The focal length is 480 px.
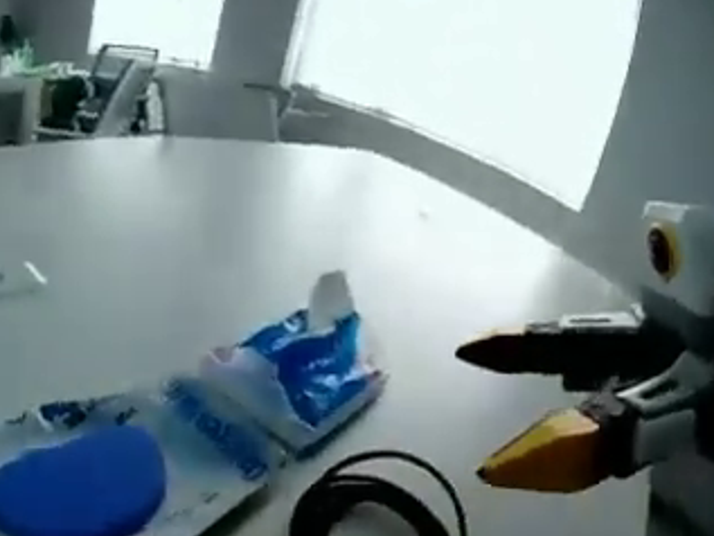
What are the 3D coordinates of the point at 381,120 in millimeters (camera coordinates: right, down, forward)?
(158, -795, 2494)

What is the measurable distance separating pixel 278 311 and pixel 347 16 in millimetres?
2580

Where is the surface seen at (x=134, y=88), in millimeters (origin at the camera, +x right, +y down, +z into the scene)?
(-865, -791, 1745)

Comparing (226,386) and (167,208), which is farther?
(167,208)

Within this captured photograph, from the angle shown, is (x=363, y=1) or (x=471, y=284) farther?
(x=363, y=1)

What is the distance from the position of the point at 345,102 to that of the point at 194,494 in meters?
2.620

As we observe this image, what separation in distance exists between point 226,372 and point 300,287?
0.193m

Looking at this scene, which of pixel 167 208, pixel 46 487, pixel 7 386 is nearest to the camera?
pixel 46 487

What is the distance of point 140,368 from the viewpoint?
31.4 cm

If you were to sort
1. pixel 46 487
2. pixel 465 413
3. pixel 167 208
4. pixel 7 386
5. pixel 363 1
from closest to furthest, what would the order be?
pixel 46 487 → pixel 7 386 → pixel 465 413 → pixel 167 208 → pixel 363 1

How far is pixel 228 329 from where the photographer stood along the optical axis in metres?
0.390

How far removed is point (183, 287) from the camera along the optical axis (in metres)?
0.432

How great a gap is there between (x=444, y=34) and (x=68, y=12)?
3659 millimetres

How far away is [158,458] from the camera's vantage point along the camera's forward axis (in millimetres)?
236

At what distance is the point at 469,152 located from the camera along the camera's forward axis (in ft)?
7.483

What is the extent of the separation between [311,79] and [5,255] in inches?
103.81

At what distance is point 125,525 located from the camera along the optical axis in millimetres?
188

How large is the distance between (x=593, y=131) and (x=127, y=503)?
2.183m

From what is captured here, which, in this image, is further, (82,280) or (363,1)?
(363,1)

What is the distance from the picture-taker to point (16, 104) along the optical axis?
870 millimetres

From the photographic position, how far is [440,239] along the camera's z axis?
2.643 feet

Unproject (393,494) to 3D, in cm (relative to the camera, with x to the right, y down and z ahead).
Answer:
(2.6, 13.6, 27.0)

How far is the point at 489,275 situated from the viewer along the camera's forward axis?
0.737 meters
